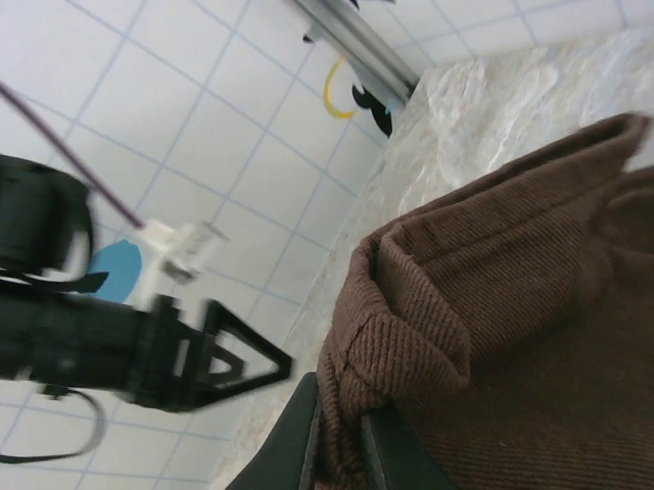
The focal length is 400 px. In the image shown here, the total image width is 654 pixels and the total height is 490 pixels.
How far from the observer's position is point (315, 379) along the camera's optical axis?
0.281ft

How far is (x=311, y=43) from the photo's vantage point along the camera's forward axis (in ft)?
1.54

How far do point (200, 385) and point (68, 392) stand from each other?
0.09 metres

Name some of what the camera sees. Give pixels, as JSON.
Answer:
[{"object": "long pants", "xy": [491, 337]}]

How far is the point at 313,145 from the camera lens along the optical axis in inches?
19.79

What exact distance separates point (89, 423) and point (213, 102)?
1.258 feet

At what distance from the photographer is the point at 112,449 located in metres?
0.47

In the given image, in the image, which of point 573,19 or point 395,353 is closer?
point 395,353

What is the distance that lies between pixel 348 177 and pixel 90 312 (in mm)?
366

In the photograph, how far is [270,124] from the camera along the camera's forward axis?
1.540ft

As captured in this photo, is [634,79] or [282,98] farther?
[282,98]

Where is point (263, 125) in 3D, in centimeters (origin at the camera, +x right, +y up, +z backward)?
(-7.9, 14.1, -46.5)

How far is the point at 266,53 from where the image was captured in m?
0.45

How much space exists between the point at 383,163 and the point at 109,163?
0.957 ft

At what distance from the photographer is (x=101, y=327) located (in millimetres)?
244

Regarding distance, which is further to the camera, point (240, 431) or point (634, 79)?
point (240, 431)

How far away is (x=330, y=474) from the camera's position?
2.98 inches

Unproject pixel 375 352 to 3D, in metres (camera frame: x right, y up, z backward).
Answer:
(0.009, -0.021, -0.081)
